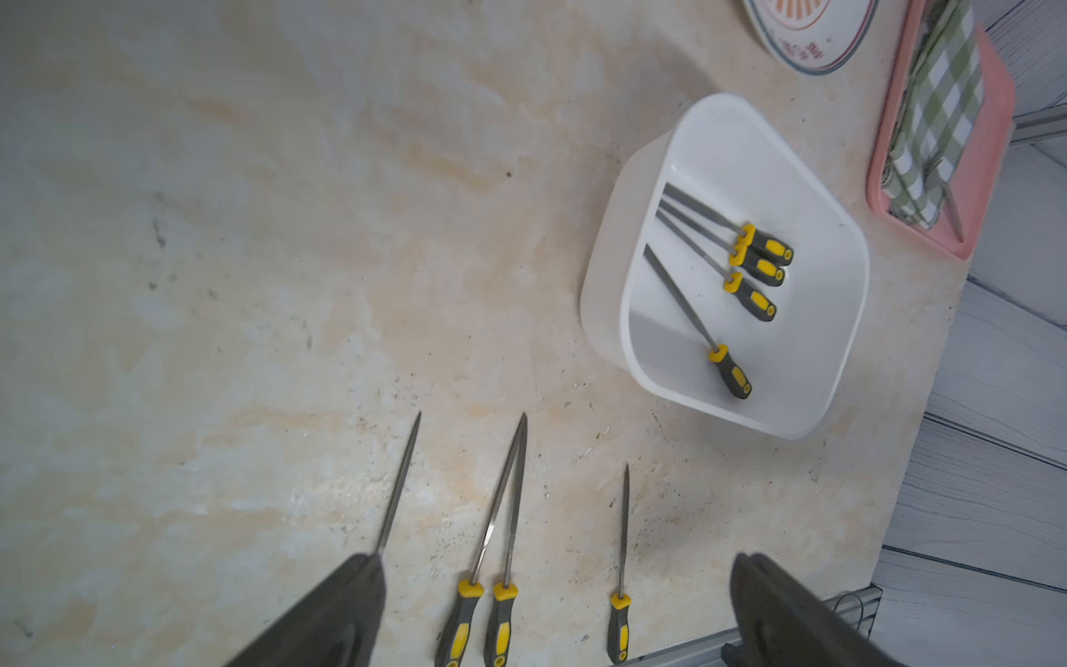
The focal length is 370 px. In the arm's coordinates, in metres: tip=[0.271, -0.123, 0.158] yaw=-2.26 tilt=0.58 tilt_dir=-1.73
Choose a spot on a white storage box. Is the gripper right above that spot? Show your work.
White storage box: pixel (724, 156)
Going straight down, the gripper lands at: (421, 395)
Gap right in the picture: about 0.196 m
Gap up in the picture: about 0.135 m
Picture right, in the arm's axes = (cos(yaw), sin(yaw)) = (cos(-2.26), sin(-2.26)) = (-0.636, -0.772)
Picture up, in the arm's axes = (-sin(yaw), cos(yaw)) = (0.772, -0.636)
Move = gap right * picture right + gap up * picture up = 0.196 * (-0.636, -0.772) + 0.135 * (0.772, -0.636) = (-0.020, -0.237) m
New position = tip + move = (0.271, -0.123) + (-0.020, -0.237) = (0.251, -0.360) m
Distance to move = sqrt((-0.020)^2 + (-0.237)^2) = 0.238 m
Lined up (within 0.02 m)? 0.238 >= 0.02, so no
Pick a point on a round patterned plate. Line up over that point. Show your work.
Round patterned plate: pixel (813, 33)
Going straight down, the gripper lands at: (421, 395)
Gap right in the picture: about 0.322 m
Gap up in the picture: about 0.243 m
Picture right, in the arm's axes = (cos(yaw), sin(yaw)) = (cos(-2.26), sin(-2.26)) = (-0.636, -0.772)
Picture up, in the arm's axes = (-sin(yaw), cos(yaw)) = (0.772, -0.636)
Move = gap right * picture right + gap up * picture up = 0.322 * (-0.636, -0.772) + 0.243 * (0.772, -0.636) = (-0.017, -0.403) m
New position = tip + move = (0.271, -0.123) + (-0.017, -0.403) = (0.254, -0.526) m
Distance to move = sqrt((-0.017)^2 + (-0.403)^2) = 0.403 m
Already lined up (within 0.02 m)? 0.403 >= 0.02, so no
